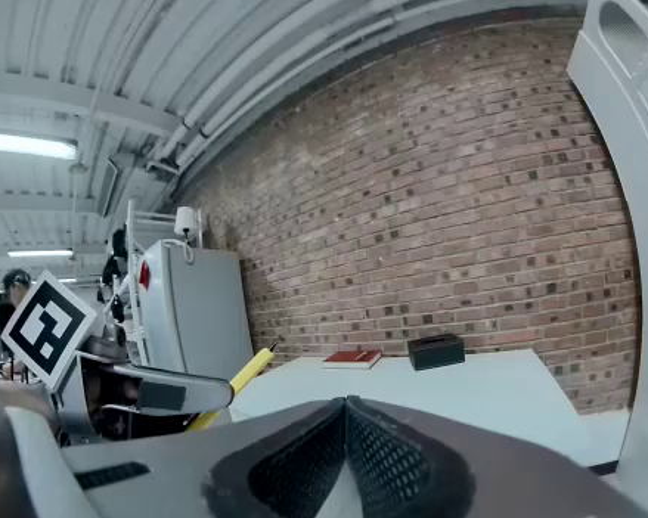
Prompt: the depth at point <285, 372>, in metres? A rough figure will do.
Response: 1.00

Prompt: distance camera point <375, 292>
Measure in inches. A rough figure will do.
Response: 40

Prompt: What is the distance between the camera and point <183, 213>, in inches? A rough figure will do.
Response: 59

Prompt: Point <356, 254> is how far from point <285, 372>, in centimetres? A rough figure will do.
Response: 68

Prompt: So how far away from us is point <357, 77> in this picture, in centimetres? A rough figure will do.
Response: 117

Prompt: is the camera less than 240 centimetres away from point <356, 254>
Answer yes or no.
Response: yes

